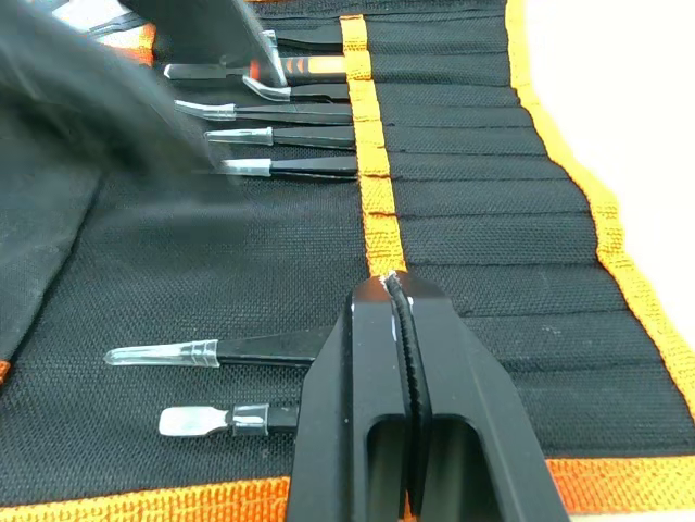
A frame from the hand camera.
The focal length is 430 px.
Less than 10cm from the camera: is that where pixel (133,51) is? no
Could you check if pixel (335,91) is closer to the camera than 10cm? no
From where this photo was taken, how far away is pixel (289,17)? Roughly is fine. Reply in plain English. I'd estimate 19cm.
